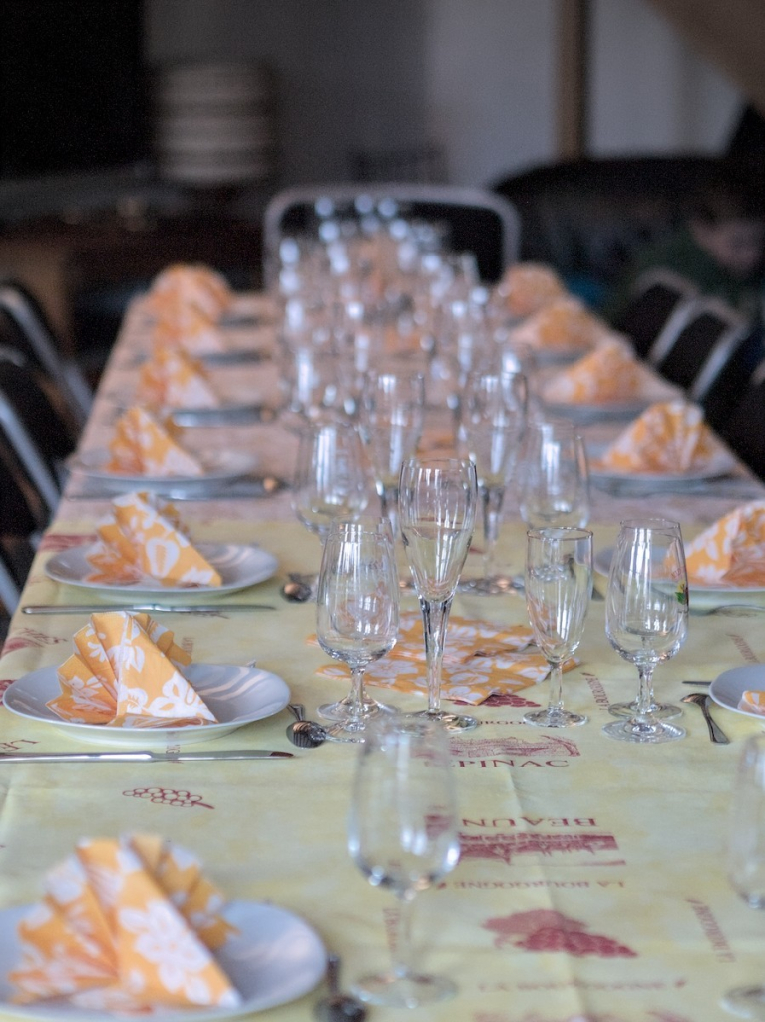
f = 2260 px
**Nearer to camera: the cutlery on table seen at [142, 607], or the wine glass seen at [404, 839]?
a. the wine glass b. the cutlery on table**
a

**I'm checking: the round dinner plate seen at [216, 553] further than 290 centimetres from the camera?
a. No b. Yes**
a

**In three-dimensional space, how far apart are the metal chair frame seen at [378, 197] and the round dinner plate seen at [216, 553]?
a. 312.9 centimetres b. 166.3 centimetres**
a

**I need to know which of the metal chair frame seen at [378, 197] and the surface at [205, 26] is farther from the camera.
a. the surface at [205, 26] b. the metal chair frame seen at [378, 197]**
a

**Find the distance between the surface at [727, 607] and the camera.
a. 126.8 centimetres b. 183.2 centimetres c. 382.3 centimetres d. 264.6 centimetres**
b

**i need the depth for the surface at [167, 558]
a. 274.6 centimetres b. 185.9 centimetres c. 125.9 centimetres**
b

